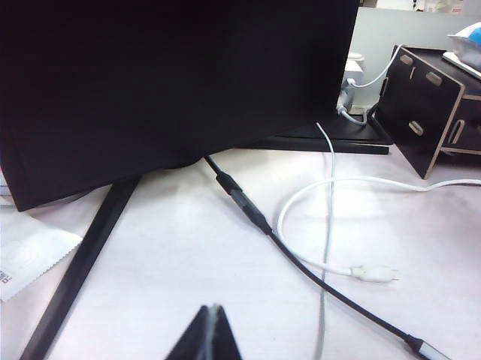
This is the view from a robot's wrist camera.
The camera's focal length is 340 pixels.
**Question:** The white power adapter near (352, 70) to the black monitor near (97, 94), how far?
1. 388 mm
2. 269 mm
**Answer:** 1

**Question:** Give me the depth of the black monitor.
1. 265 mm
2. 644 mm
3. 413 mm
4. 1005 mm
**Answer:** 1

